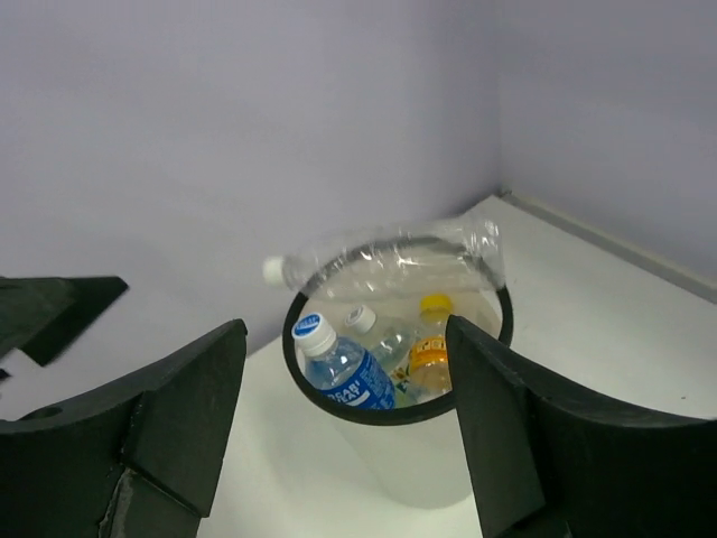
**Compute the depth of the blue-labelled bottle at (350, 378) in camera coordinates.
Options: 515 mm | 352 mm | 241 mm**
352 mm

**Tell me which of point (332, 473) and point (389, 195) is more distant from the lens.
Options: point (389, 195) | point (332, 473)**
point (389, 195)

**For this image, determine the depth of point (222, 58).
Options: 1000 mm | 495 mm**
495 mm

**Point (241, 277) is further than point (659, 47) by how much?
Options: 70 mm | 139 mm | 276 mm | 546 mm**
139 mm

